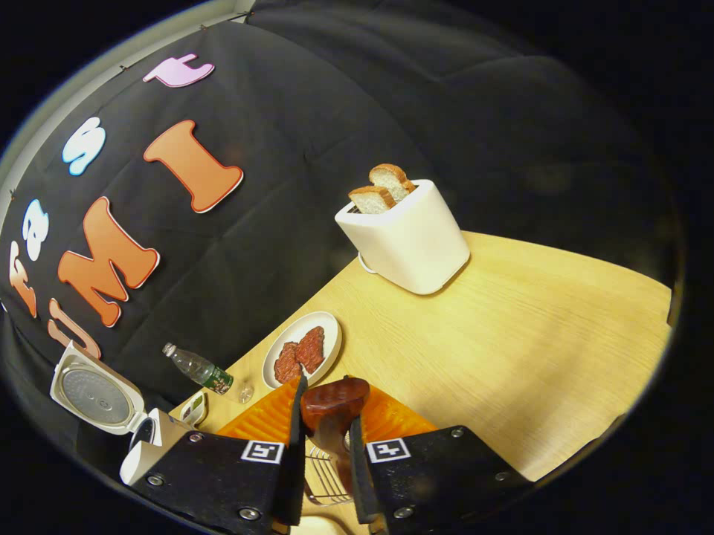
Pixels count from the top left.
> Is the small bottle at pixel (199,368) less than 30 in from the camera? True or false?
true
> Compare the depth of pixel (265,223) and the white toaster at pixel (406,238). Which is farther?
pixel (265,223)
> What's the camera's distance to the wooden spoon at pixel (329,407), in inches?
3.4
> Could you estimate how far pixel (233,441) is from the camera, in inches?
2.2
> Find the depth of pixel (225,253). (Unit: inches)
21.7
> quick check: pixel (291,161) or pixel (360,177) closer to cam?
pixel (291,161)
